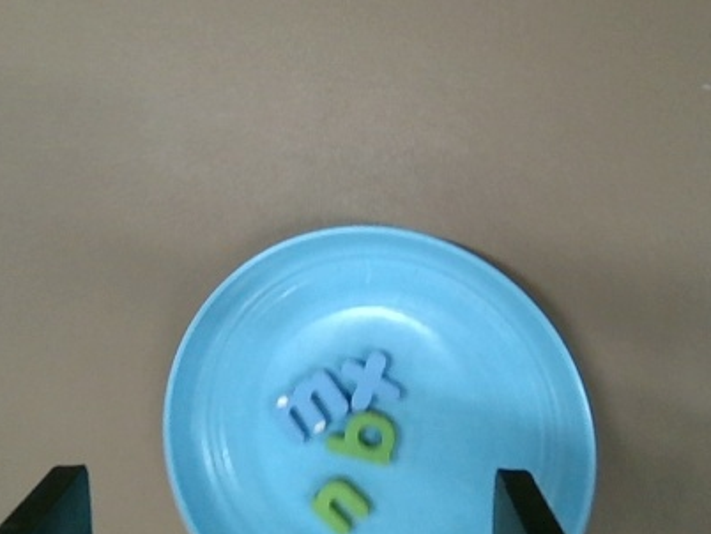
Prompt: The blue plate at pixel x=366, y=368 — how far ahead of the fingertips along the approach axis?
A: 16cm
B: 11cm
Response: A: 16cm

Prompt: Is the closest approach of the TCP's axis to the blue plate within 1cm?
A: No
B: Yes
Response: A: No

